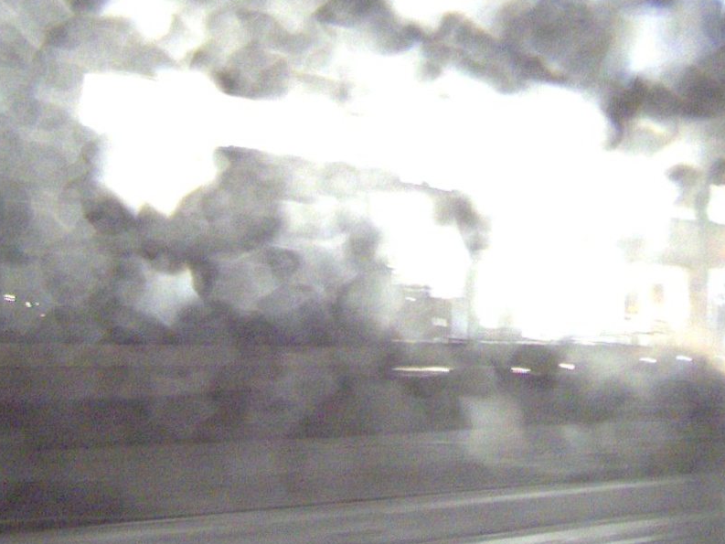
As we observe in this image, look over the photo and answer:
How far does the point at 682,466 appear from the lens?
38.9ft

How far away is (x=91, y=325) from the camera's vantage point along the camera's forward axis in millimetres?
19170

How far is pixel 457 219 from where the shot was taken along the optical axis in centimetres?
2681

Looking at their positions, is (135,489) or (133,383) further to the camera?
(133,383)

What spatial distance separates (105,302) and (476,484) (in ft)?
39.0

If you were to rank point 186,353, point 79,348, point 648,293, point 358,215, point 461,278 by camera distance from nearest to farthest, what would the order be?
point 79,348
point 186,353
point 358,215
point 461,278
point 648,293

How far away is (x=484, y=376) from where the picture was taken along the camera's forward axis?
19413mm

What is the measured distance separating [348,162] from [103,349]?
761 centimetres

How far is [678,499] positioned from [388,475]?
3.08 m

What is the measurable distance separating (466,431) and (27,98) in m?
8.57

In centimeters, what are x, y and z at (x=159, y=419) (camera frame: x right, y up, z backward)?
(-323, -224, -1401)

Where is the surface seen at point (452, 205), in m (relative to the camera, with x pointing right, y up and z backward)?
(2.61, 1.86, -26.73)

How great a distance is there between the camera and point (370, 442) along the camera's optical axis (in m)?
12.9

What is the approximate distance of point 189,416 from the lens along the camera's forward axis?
13815mm

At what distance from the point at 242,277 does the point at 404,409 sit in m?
6.72

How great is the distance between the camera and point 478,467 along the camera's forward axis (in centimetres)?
1104

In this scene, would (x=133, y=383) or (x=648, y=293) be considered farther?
(x=648, y=293)

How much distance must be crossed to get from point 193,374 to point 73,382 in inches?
108

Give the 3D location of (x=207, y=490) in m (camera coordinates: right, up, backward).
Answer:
(-1.58, -2.14, -9.00)

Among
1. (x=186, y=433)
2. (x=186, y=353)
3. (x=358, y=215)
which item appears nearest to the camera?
(x=186, y=433)

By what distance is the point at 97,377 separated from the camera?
19.1 metres

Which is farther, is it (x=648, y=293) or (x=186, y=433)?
(x=648, y=293)

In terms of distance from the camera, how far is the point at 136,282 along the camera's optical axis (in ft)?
65.5
